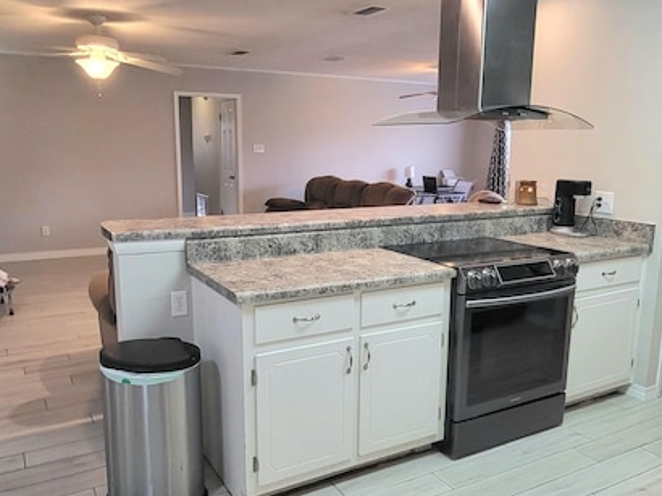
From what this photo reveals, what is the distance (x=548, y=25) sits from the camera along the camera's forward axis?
3.65 metres

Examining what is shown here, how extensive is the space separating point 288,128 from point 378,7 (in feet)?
13.9

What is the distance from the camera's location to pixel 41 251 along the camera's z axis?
7.15m

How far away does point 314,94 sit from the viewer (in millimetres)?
8571

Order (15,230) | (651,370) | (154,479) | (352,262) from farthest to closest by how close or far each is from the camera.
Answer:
1. (15,230)
2. (651,370)
3. (352,262)
4. (154,479)

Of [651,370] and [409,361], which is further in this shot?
[651,370]

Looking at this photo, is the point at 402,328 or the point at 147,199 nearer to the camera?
the point at 402,328

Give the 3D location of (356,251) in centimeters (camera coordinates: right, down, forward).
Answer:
(13, 2, 289)

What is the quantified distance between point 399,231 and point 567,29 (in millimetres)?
1700

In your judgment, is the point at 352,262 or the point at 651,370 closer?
the point at 352,262

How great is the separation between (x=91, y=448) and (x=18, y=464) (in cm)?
30

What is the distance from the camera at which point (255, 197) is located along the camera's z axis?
8.40 m

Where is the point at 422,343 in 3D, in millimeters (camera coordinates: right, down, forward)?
(389, 406, 2485)

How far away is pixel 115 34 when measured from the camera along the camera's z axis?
18.1 feet

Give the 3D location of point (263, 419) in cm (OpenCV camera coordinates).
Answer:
(-25, 64, 218)

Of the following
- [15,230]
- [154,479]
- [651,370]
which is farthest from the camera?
[15,230]

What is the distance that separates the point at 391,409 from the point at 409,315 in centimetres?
40

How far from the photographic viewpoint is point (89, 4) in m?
4.35

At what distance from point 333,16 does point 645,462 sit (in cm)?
377

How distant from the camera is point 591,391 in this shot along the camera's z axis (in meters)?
3.12

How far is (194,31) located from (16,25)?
145 cm

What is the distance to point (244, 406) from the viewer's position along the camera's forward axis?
215cm

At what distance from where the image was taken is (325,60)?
7.23 meters
